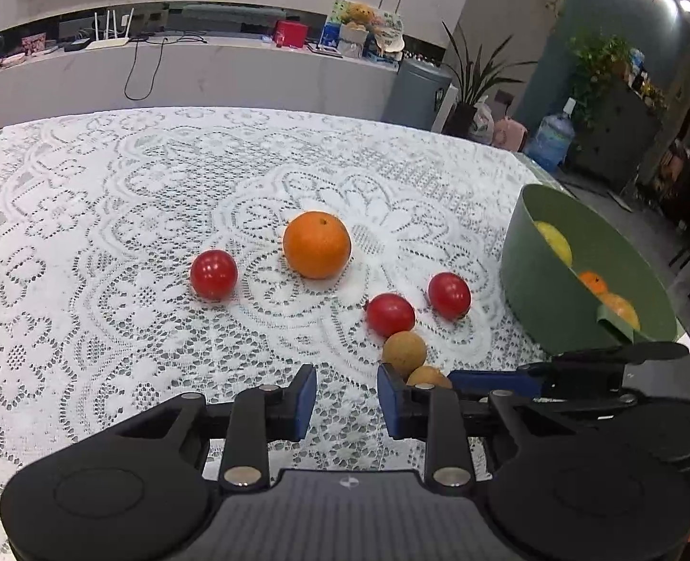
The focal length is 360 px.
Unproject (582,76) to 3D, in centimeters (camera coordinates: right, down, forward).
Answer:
(179.7, -156.4, 192.5)

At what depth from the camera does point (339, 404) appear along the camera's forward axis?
0.191 m

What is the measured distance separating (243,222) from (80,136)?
0.272 metres

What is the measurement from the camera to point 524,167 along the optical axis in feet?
2.009

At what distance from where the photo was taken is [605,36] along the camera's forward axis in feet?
5.555

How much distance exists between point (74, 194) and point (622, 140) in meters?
3.594

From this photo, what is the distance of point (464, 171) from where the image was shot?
0.487 m

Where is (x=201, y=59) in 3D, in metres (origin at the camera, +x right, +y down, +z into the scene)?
(-0.625, -0.960, 1.244)

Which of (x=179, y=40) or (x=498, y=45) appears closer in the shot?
(x=179, y=40)

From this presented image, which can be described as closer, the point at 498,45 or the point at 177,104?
the point at 177,104

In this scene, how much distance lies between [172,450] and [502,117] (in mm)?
2731

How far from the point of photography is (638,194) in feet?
9.925

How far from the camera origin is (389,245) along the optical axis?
303 mm

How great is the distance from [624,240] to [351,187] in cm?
31.1

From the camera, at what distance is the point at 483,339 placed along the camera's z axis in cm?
25.5

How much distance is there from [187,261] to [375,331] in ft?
0.452

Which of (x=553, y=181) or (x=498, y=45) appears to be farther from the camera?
(x=498, y=45)

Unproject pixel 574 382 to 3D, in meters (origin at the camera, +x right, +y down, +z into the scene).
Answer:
(0.122, 0.053, 0.156)

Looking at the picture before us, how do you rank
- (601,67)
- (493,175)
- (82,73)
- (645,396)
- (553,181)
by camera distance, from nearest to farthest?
(645,396) → (493,175) → (553,181) → (82,73) → (601,67)

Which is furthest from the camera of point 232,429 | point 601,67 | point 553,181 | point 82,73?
point 601,67

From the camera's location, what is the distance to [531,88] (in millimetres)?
2065

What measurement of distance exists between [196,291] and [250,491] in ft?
0.551

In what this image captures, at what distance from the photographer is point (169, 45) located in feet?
3.726
